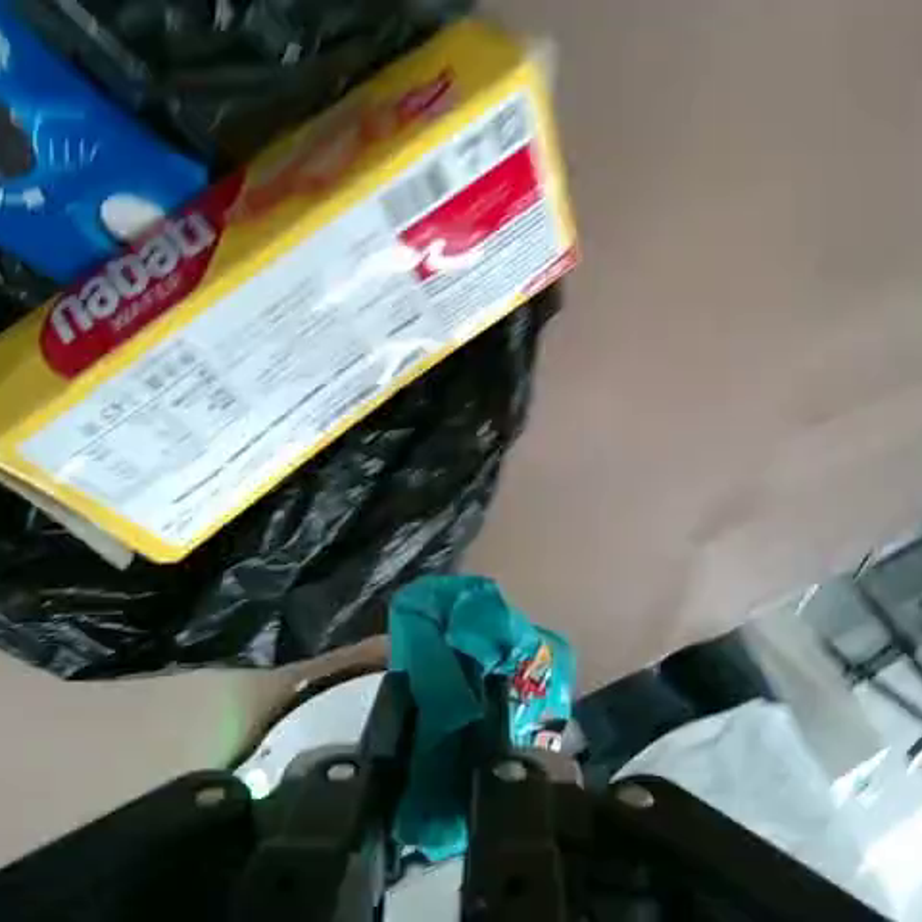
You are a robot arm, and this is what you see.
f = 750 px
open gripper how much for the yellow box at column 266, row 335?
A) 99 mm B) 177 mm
A
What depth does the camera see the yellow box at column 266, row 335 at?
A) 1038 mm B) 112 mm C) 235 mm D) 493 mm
C
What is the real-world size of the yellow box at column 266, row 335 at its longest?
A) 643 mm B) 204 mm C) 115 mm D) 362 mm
B
